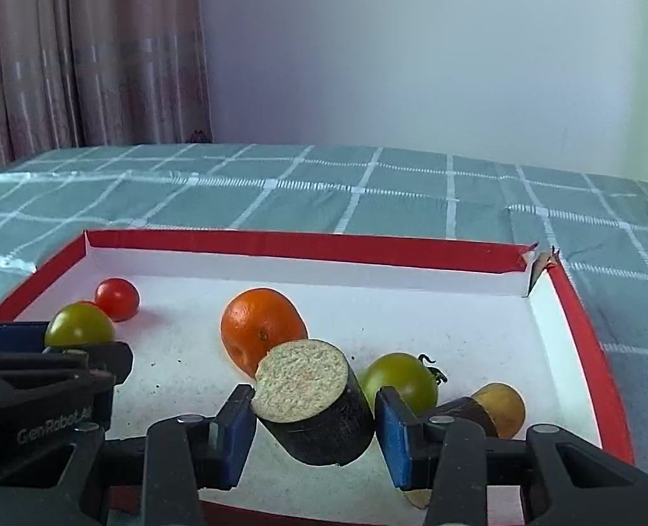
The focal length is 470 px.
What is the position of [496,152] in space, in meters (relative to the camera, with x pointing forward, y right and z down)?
(1.025, 0.395, -0.255)

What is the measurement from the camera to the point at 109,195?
47.6 centimetres

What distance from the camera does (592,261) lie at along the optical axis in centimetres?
34.1

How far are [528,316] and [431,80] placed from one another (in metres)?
0.889

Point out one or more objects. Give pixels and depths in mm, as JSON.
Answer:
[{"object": "cut eggplant chunk", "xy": [314, 405], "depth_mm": 121}, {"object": "potato", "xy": [503, 405], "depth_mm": 179}]

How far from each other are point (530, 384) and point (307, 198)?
0.287 metres

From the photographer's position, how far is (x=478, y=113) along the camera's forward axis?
1.005 m

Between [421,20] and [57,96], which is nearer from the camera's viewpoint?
[57,96]

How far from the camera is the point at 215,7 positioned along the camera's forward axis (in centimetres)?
118.2

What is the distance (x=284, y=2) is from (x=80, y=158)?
2.412ft

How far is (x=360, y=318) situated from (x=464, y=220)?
0.179m

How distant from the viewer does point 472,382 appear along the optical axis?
226 millimetres

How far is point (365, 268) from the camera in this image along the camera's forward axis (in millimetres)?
298

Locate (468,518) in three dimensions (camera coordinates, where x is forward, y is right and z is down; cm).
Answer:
(6.0, 2.1, 3.6)

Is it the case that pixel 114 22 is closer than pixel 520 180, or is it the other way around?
pixel 520 180

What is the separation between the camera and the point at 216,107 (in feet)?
4.352

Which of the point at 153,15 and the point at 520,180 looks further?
the point at 153,15

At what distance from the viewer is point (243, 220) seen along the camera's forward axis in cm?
41.2
